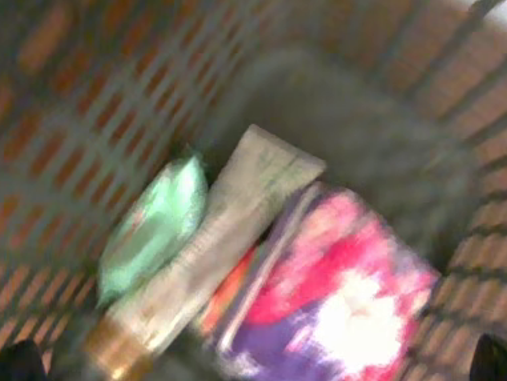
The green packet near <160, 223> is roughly 2in across.
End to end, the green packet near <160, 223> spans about 4in.
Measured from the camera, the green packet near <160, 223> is 12in away.
